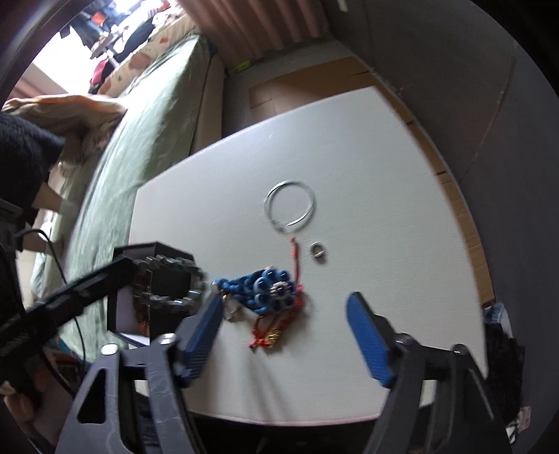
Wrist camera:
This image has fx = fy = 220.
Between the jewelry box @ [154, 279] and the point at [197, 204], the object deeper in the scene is the point at [197, 204].
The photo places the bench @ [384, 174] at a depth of 7.4 inches.
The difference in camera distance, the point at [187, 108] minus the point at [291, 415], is 17.3 inches.
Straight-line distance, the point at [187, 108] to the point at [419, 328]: 32.3 inches.
